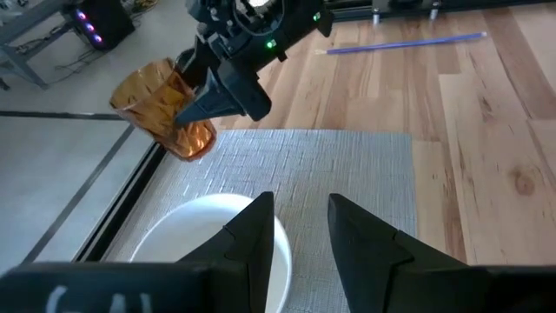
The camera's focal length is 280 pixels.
**Question:** on the wrist cam picture how far up or down is the amber faceted cup from where the fingers aim
**Answer:** Aligning the fingers with the amber faceted cup, as seen in the wrist camera, takes a vertical move of 0.7 in up.

**Question:** What's the left-right separation from the fingertips to the amber faceted cup?
**Answer:** Lining my fingers up with the amber faceted cup takes a sideways move of 5.7 in to the left.

**Question:** How far is the amber faceted cup from me, looking through this camera?
**Answer:** The estimated depth of the amber faceted cup from the camera is 11.7 in.

